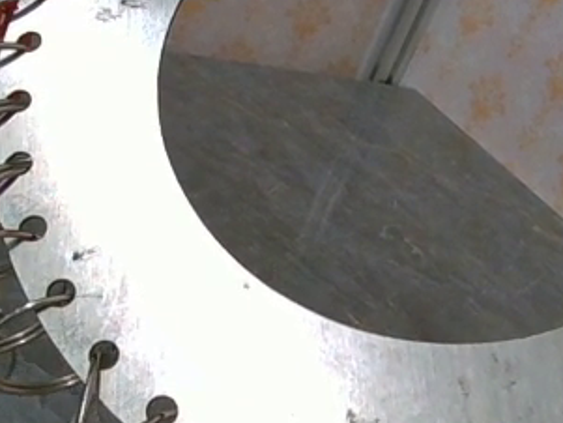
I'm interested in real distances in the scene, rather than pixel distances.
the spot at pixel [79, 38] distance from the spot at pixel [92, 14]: 5 mm.
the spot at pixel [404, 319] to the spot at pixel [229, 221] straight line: 126 mm.
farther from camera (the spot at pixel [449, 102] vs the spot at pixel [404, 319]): The spot at pixel [449, 102].
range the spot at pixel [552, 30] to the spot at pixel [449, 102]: 136 mm.
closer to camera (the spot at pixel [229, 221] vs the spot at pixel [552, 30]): The spot at pixel [229, 221].
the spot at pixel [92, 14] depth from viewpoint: 123 mm.
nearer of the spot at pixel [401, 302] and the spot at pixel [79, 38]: The spot at pixel [79, 38].
